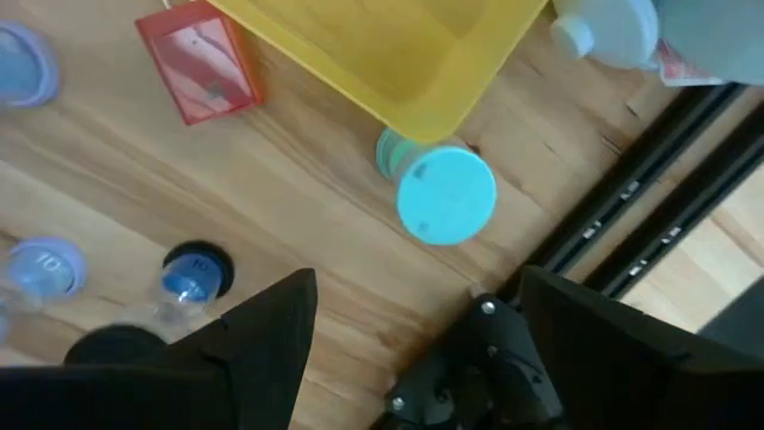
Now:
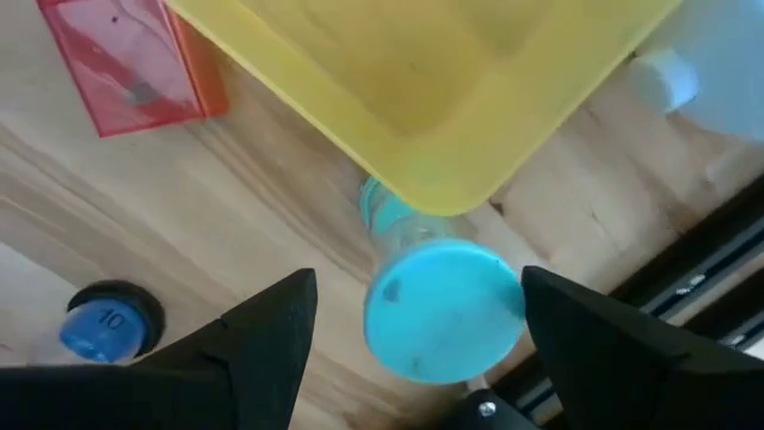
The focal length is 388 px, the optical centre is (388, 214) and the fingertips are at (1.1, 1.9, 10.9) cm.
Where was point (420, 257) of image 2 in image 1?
[430, 156]
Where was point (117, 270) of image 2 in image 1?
[196, 233]
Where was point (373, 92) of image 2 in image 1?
[372, 72]
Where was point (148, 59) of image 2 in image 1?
[217, 66]
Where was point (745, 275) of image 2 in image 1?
[674, 180]
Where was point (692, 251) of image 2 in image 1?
[629, 165]
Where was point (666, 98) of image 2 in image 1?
[576, 48]
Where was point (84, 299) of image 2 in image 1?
[176, 255]
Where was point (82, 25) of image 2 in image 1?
[175, 47]
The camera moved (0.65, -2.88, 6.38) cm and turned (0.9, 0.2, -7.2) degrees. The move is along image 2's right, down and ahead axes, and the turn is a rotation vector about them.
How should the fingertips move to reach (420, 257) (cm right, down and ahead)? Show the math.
Match in image 1: (430, 156)
Lens distortion: small
Corrected for the turn = (430, 156) rotated by (-0.9, -0.2, 7.2) degrees = (435, 168)
Shift in y = 168 - 257 = -89 px
Pixels from centre = 168 - 214 = -46 px
Depth = (focal length * move down - pixels from centre * move ahead) / shift = (388 * (-2.88) - (-46) * 6.38) / (-89) = (-1117.44 - (-293.48)) / (-89) = -823.96 / (-89) = 9.3 cm
Right of the camera = (x - centre x) * depth / focal length = (420 - 388) * 9.3 / 388 = 0.8 cm
Down from the camera = (y - centre y) * depth / focal length = (257 - 214) * 9.3 / 388 = 1.0 cm
Offset = (right, down, depth) - fingertips = (0.8, 1.0, 9.3) - (1.1, 1.9, 10.9) = (-0.3, -0.9, -1.6) cm
If I closed now, would that point be between the fingertips? maybe
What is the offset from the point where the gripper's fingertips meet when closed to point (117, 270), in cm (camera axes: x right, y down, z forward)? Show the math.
Match in image 1: (196, 233)
Lens distortion: small
Corrected for the turn = (196, 233) rotated by (-0.9, -0.2, 7.2) degrees = (193, 215)
Shift in x = 193 - 117 = 76 px
Pixels from centre = 193 - 388 = -195 px
Depth = (focal length * move right - pixels from centre * move ahead) / shift = (388 * 0.65 - (-195) * 6.38) / 76 = (252.2 - (-1244.1)) / 76 = 1496.3 / 76 = 19.7 cm
Right of the camera: about -14.0 cm
Down from the camera: about 2.9 cm
Offset = (right, down, depth) - fingertips = (-14.0, 2.9, 19.7) - (1.1, 1.9, 10.9) = (-15.1, 1.0, 8.8) cm
If I closed now, would that point be between the fingertips? no
